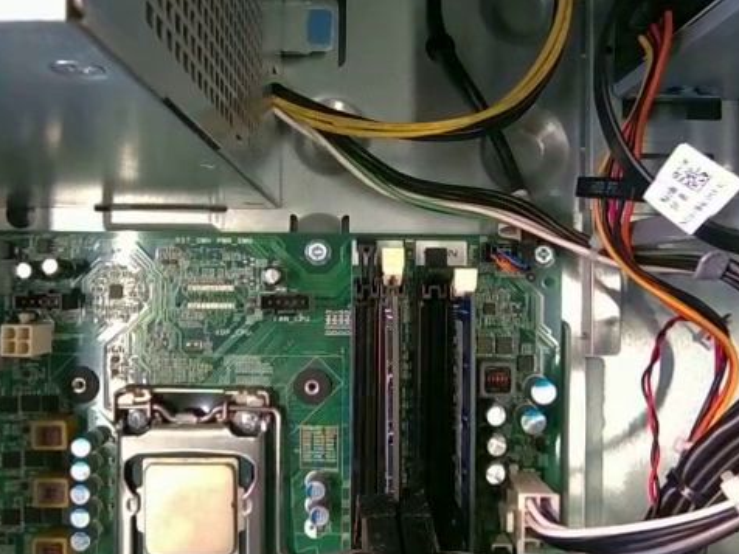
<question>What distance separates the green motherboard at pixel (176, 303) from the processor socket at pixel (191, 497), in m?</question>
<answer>0.061 m</answer>
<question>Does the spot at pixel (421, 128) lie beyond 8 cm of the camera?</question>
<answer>yes</answer>
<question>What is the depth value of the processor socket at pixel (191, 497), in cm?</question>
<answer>19.0 cm</answer>
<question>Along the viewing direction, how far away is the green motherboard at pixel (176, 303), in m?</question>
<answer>0.196 m</answer>
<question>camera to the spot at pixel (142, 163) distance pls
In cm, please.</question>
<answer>12.9 cm</answer>
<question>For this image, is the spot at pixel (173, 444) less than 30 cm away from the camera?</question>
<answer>yes</answer>
